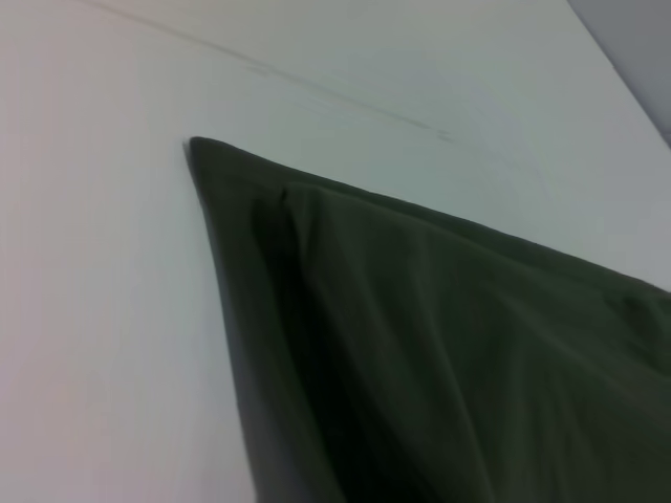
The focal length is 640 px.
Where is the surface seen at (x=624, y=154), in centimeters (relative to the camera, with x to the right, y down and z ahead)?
(33.4, -11.5, 73.0)

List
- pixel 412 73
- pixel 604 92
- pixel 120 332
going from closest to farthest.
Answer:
pixel 120 332, pixel 412 73, pixel 604 92

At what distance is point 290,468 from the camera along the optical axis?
218 millimetres

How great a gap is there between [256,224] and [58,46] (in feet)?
0.367

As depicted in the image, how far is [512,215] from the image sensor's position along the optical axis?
450 mm

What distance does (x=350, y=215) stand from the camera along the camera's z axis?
323mm

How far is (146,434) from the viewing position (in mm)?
195

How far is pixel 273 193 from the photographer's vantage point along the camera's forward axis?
299mm

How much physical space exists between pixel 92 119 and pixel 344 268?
12.3 centimetres

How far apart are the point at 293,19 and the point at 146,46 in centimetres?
14.2

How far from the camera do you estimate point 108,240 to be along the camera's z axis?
0.229 meters

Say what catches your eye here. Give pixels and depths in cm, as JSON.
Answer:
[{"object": "table", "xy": [94, 313], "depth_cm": 20.9}, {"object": "shirt", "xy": [419, 346], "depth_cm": 28.5}]

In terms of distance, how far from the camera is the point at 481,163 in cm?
47.1

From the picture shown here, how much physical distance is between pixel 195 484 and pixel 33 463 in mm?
47

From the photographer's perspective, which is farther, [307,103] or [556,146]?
[556,146]

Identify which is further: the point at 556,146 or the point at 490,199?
the point at 556,146

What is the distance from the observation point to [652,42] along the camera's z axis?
3.117 feet

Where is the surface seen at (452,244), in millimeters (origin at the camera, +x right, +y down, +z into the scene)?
(70, -6, 361)
